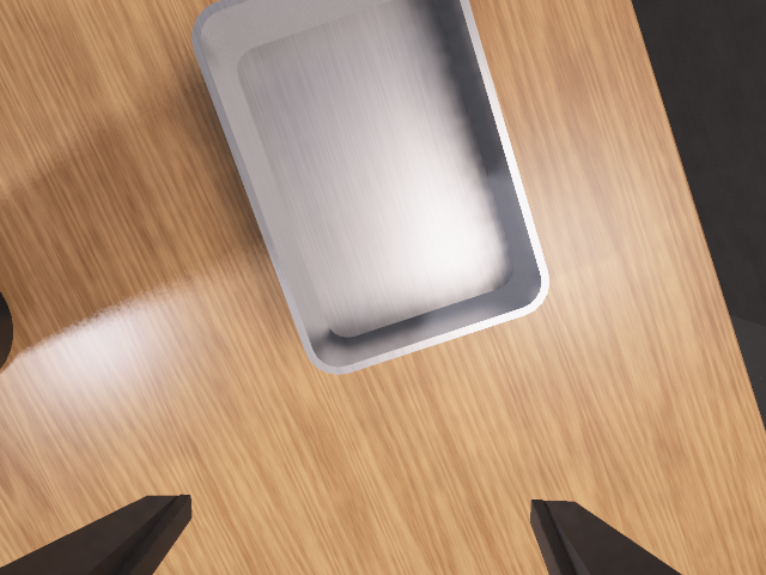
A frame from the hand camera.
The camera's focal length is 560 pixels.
The axial distance from the jaws to the surface at <599, 187> is 10.5 inches.
To grasp the surface at <599, 187>, the jaws have to slide right.
The fingertips would draw level with the bin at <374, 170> after a forward move of 10.1 inches.
Compared with the fingertips, the surface at <232, 449> sits off to the side by 4.4 inches to the left.
Relative to my fingers, the surface at <412, 342> is on my right.
The depth at the surface at <232, 449> is 15.0 inches.
Viewed through the wrist-mounted camera, the bin is displaced vertically from the gripper's boresight by 3.1 inches up.
